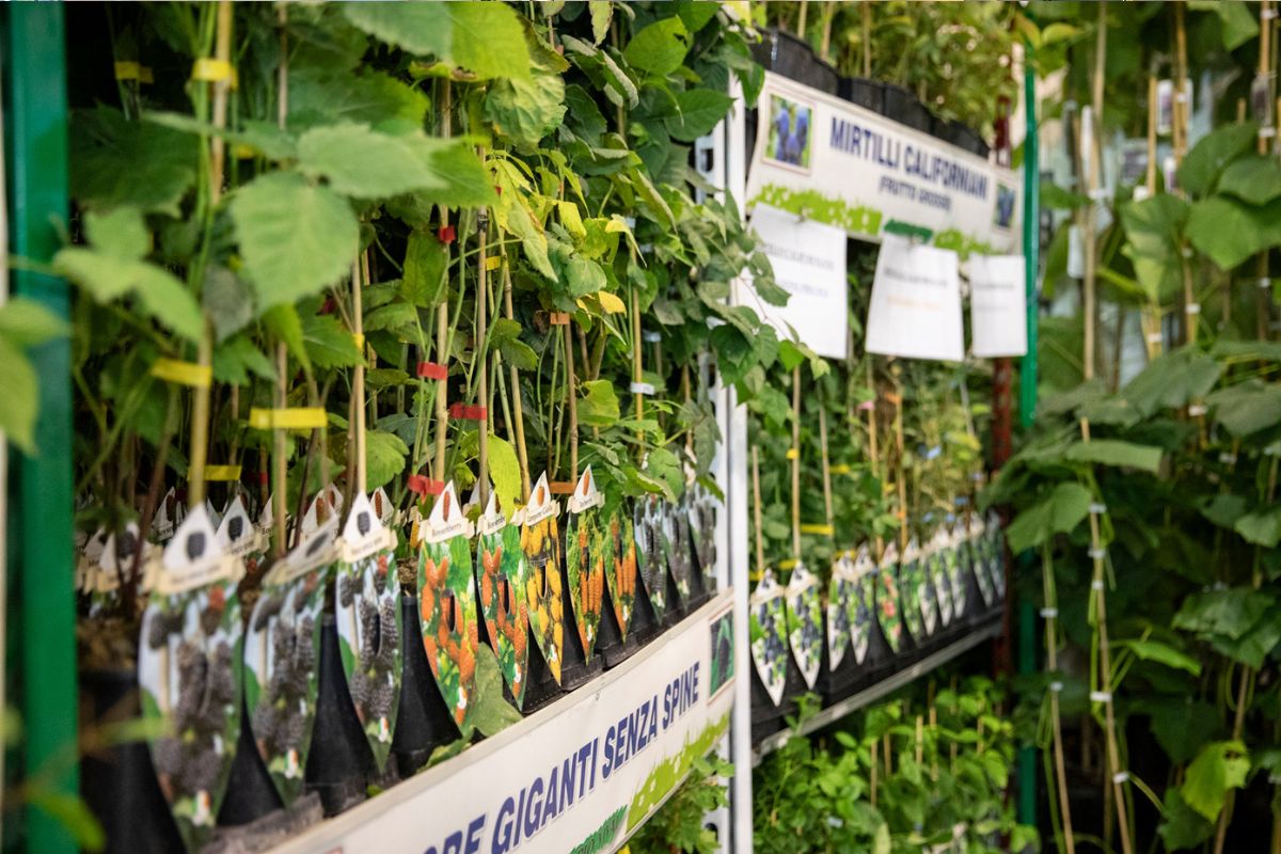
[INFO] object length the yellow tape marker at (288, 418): 0.06 m
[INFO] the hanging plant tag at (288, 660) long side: 0.21 m
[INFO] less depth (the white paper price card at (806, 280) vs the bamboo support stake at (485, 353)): the bamboo support stake
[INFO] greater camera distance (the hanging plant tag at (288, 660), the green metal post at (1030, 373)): the green metal post
